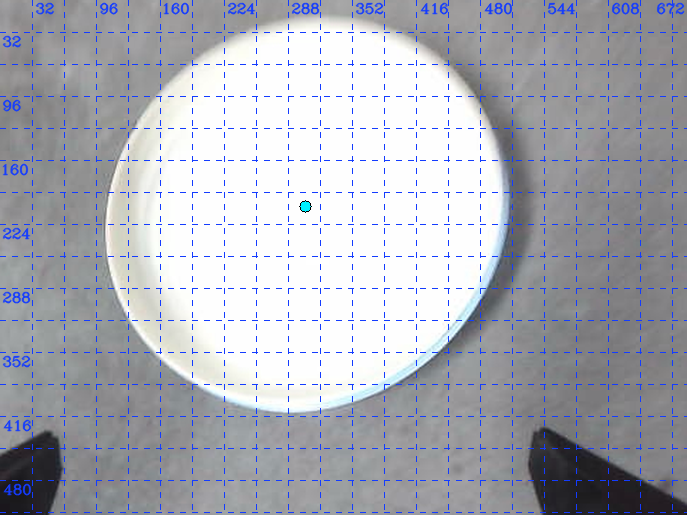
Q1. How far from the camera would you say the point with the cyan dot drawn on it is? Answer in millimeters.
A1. I'd estimate 348 mm.

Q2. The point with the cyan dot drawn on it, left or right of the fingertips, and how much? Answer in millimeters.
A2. Probably 5 mm to the right.

